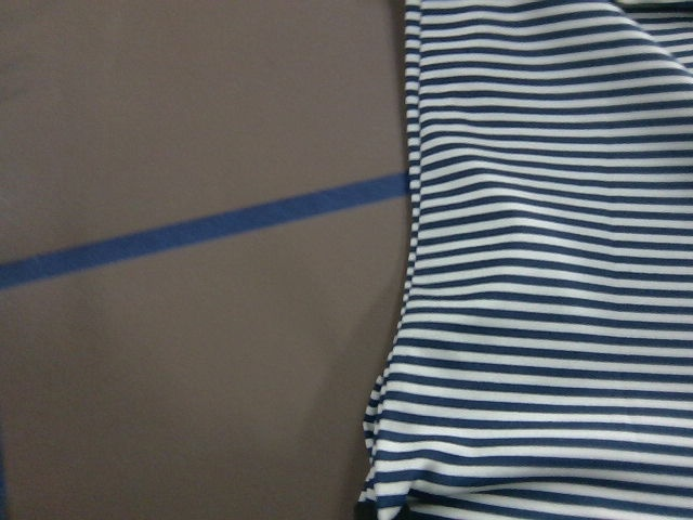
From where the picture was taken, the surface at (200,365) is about 19 centimeters away.
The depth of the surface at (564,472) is 18 centimeters.
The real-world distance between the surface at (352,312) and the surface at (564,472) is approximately 10 centimeters.
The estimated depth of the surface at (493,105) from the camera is 22 centimeters.
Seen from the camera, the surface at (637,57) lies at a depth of 22 centimeters.
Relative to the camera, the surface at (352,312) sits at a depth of 20 centimeters.
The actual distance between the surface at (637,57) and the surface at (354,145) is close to 13 centimeters.
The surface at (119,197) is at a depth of 21 centimeters.
